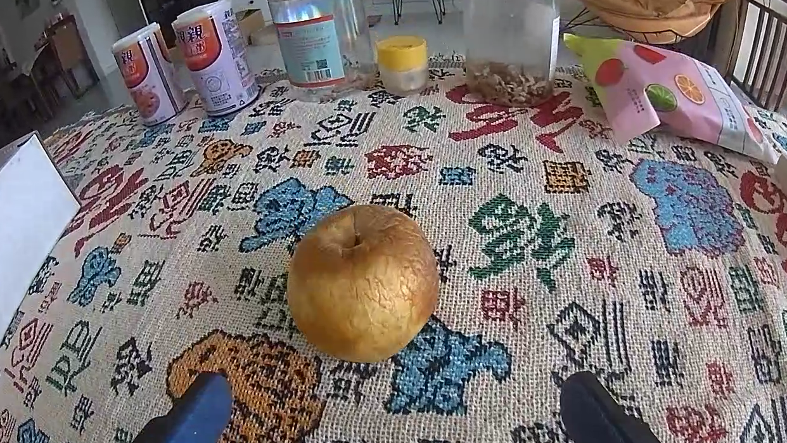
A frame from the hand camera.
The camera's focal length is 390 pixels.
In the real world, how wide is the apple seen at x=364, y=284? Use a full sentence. The true width of the apple seen at x=364, y=284 is 6.2 centimeters.
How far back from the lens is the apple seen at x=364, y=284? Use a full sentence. As far as I can tell, the apple seen at x=364, y=284 is 14.2 centimeters from the camera.
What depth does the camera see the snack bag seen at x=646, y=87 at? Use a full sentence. The image puts the snack bag seen at x=646, y=87 at a depth of 23.0 centimeters.
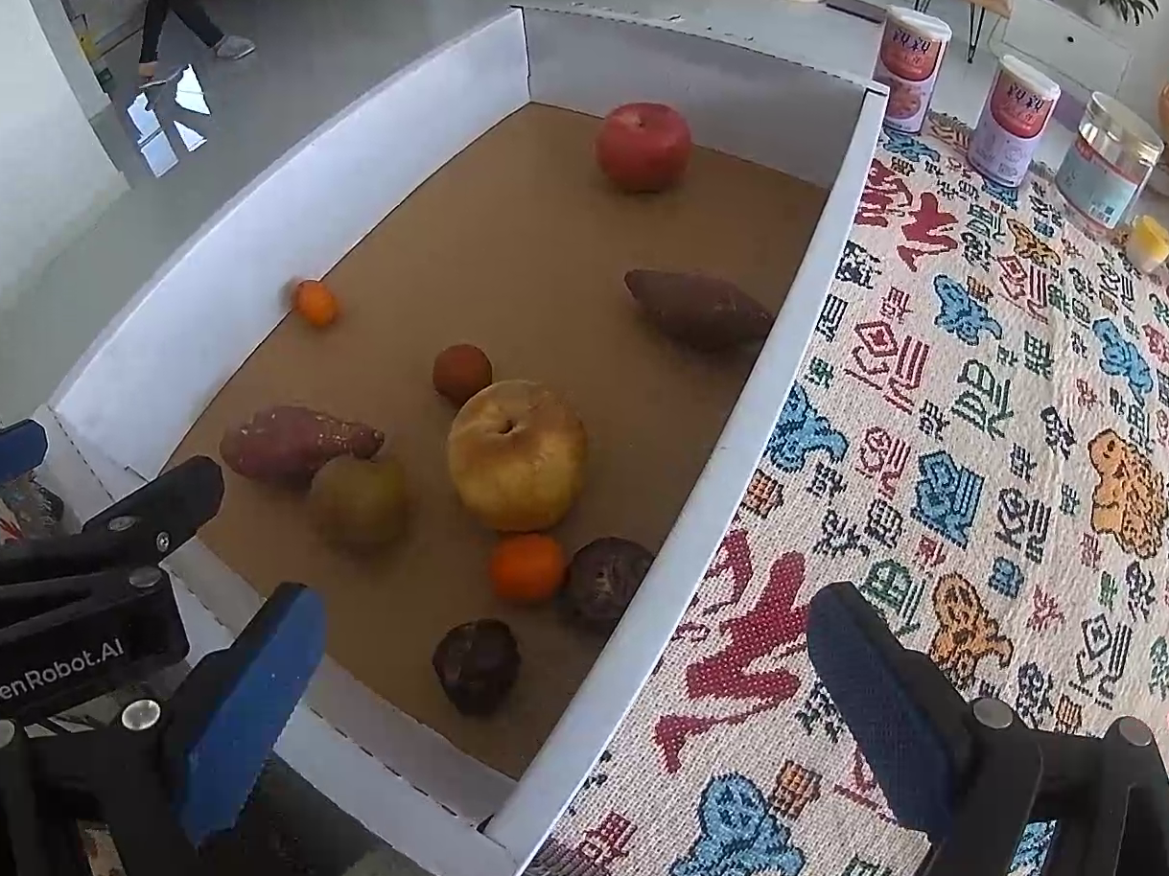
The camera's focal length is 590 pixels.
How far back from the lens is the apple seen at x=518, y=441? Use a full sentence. As far as I can tell, the apple seen at x=518, y=441 is 24.1 centimeters from the camera.
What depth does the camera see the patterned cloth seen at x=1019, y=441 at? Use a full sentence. The image puts the patterned cloth seen at x=1019, y=441 at a depth of 28.1 centimeters.
